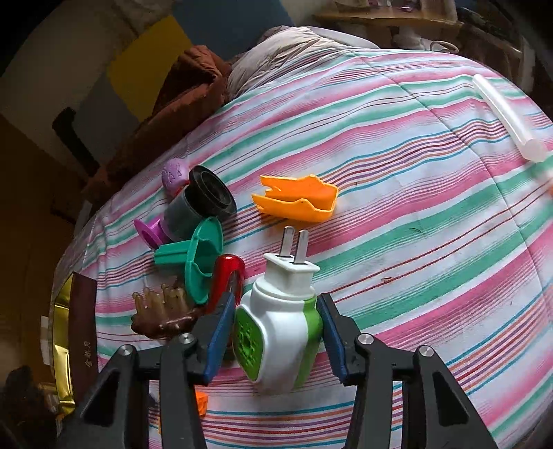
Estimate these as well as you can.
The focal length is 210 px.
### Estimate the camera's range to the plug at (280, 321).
9.2cm

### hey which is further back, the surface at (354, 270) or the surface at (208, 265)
the surface at (208, 265)

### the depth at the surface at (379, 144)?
17.1cm

